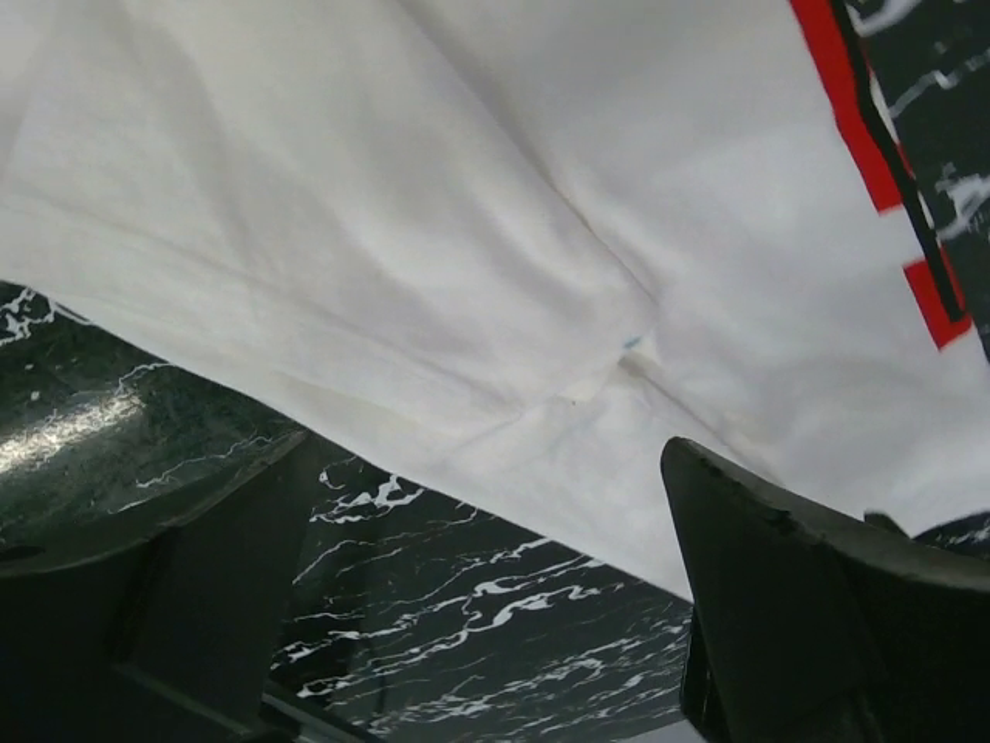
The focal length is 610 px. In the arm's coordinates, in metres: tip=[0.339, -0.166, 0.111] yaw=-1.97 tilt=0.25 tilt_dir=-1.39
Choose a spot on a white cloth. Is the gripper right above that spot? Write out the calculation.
White cloth: pixel (514, 243)
Going straight down, the gripper lands at: (442, 270)
Offset right in the picture ≈ 0.026 m
Offset up in the picture ≈ 0.006 m
Picture right, in the arm's axes = (cos(yaw), sin(yaw)) = (cos(-1.97), sin(-1.97)) = (-0.389, -0.921)
Picture up, in the arm's axes = (-sin(yaw), cos(yaw)) = (0.921, -0.389)
Move = offset right × picture right + offset up × picture up = 0.026 × (-0.389, -0.921) + 0.006 × (0.921, -0.389) = (-0.005, -0.026) m
Target = tip + move = (0.339, -0.166) + (-0.005, -0.026) = (0.334, -0.192) m
Length of the move = √((-0.005)² + (-0.026)²) = 0.026 m
Lined up (within 0.02 m)? 0.026 ≥ 0.02, so no
